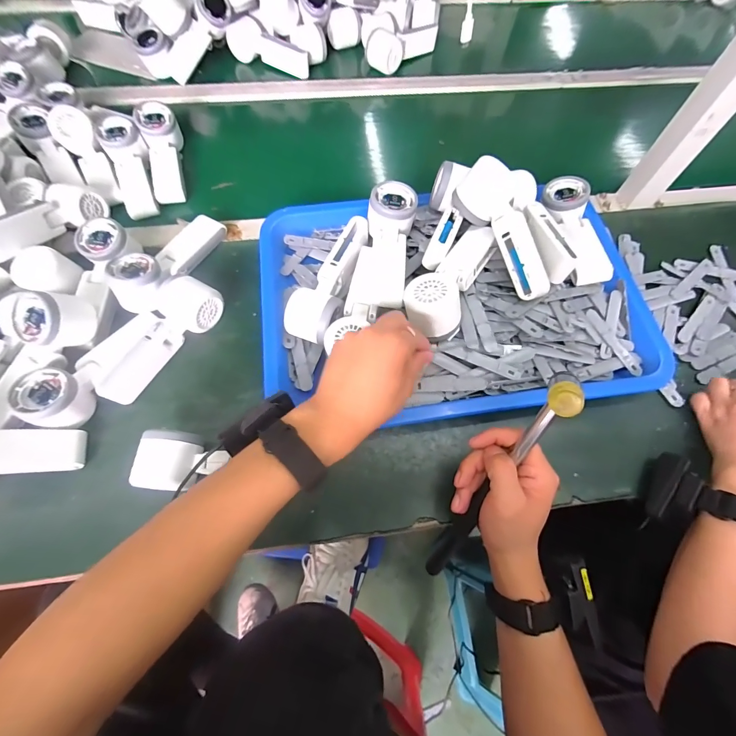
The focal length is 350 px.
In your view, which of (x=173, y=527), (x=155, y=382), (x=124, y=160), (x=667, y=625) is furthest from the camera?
(x=124, y=160)

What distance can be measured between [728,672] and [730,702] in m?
0.02

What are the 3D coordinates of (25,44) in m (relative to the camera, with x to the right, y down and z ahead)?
(-0.609, -0.576, 0.627)

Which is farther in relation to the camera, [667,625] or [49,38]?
[49,38]

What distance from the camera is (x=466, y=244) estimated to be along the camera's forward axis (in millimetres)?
416

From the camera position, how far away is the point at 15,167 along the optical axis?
0.49 meters

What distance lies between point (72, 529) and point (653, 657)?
0.60 metres

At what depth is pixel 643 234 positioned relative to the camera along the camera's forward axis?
0.55 meters

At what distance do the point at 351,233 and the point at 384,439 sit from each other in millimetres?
251

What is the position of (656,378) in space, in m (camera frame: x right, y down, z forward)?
(0.330, 0.012, 0.403)

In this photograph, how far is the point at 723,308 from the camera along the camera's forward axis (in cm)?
48.3

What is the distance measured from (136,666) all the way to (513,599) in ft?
0.94

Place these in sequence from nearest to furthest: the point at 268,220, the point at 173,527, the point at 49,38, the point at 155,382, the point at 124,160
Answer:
the point at 173,527 → the point at 155,382 → the point at 268,220 → the point at 124,160 → the point at 49,38

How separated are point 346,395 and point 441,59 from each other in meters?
1.20

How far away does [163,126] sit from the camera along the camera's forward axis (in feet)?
1.83

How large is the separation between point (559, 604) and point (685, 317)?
0.41 metres

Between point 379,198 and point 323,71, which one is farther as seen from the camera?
point 323,71

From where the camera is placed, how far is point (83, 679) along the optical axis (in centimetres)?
18.9

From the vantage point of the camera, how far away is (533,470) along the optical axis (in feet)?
0.99

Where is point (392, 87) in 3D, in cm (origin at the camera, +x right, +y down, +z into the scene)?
(4.8, -56.0, 70.4)

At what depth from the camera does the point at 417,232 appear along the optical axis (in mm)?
470

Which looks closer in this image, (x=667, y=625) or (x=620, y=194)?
(x=667, y=625)

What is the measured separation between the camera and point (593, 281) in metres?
0.44
